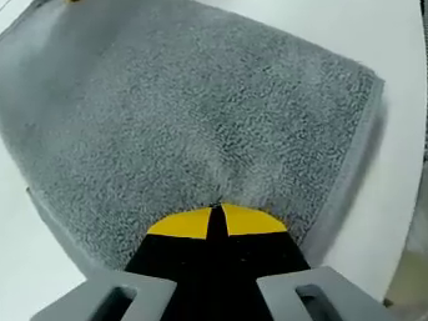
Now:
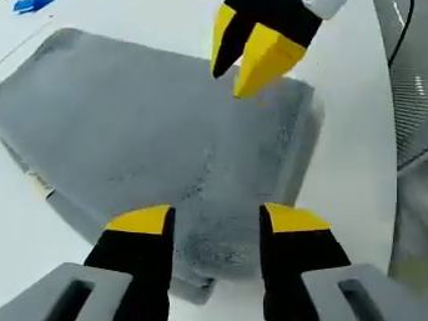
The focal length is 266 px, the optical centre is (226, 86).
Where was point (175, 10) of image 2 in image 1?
out of view
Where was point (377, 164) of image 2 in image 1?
[401, 155]
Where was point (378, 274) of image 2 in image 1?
on the gripper
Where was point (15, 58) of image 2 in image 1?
[9, 11]
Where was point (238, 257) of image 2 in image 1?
hidden
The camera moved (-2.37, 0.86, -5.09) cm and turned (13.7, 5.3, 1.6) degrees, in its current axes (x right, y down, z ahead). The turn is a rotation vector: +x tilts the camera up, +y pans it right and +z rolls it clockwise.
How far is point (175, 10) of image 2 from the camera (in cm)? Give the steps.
In image 1: out of view, so can't triangulate
Estimated depth ~ 39.4 cm
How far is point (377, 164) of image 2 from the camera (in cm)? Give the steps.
In image 1: (401, 155)
Lens distortion: too large to triangulate
Estimated depth ~ 17.9 cm
